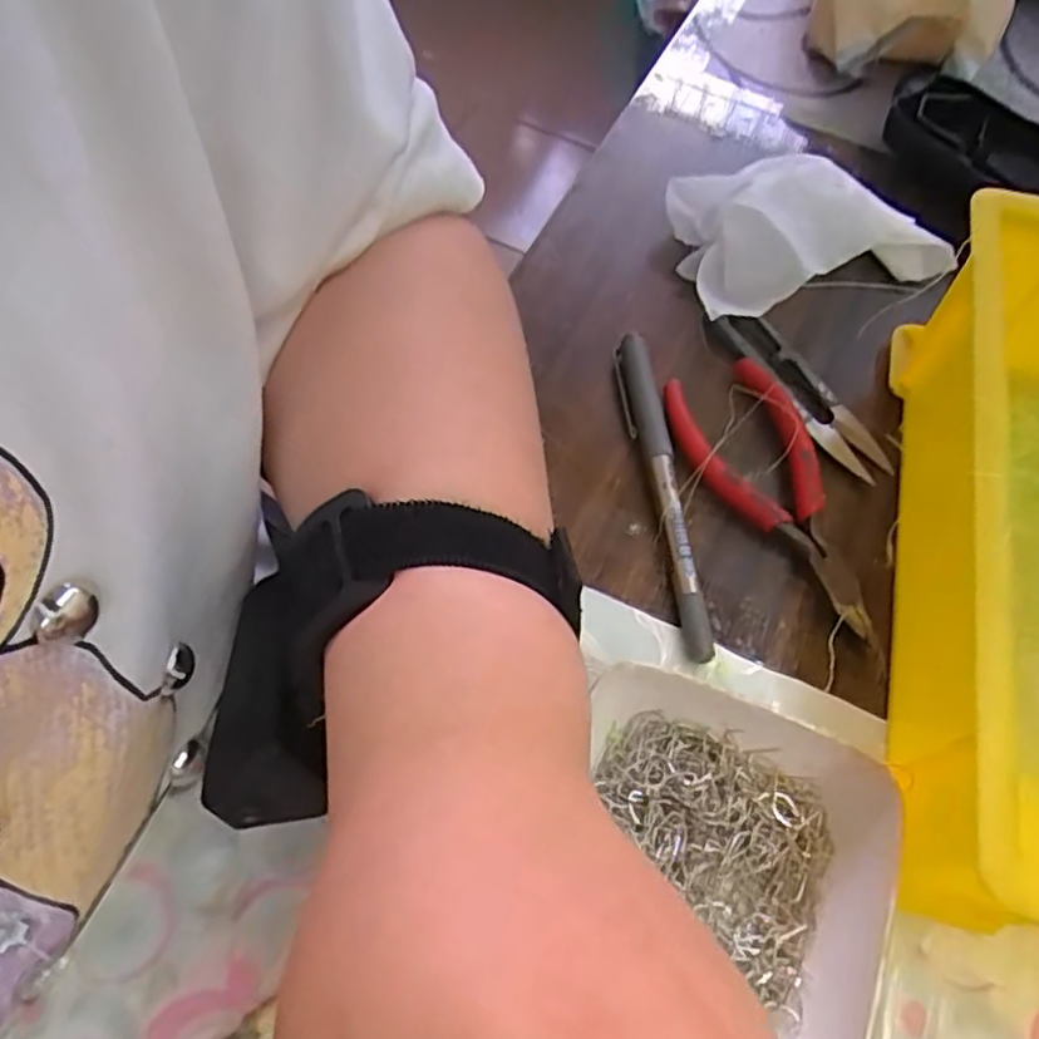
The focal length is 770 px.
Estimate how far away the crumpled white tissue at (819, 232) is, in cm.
34.2
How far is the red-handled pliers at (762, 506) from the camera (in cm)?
29.2
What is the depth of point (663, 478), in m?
0.288
